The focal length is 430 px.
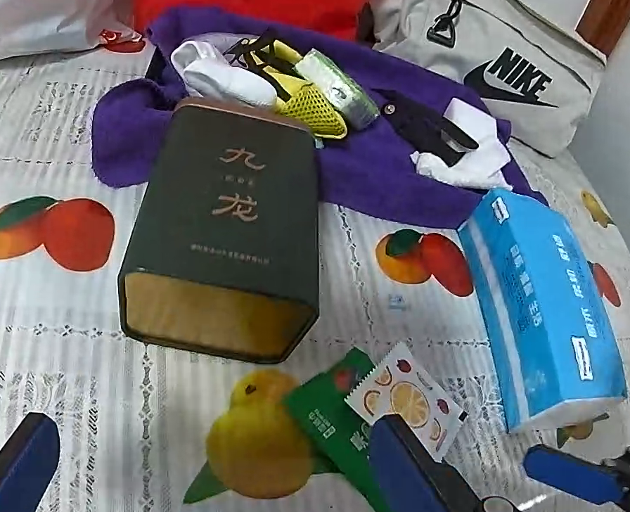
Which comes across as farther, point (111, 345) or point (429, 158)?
point (429, 158)

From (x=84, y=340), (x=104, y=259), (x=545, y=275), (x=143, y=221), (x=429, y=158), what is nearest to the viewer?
(x=143, y=221)

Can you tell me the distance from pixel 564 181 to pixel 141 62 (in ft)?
1.723

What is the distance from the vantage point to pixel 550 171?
1.657 ft

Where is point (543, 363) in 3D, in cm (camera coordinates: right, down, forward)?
(13.8, 5.7, 22.5)

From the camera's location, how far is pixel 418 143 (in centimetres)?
37.2

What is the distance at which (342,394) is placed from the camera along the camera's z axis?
0.697 feet

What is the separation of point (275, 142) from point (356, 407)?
137 mm

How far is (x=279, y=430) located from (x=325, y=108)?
0.694 ft

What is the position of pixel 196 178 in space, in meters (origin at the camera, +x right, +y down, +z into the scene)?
(-0.051, -0.034, 0.183)

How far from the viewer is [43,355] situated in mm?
169

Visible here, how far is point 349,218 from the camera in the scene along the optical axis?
0.973 ft

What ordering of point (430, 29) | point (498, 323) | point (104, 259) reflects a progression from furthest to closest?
point (430, 29)
point (498, 323)
point (104, 259)

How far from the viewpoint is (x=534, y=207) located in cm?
29.0

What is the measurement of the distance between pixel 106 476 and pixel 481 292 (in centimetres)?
26.2

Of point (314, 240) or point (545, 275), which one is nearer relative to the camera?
point (314, 240)

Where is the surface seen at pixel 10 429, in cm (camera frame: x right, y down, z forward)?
(-13.1, 7.5, 14.3)

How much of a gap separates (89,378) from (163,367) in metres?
0.036

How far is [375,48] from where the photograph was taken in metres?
0.489

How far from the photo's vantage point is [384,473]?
102mm

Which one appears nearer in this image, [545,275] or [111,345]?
[111,345]

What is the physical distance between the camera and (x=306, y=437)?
0.639 ft

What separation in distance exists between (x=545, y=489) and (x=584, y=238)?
317 mm
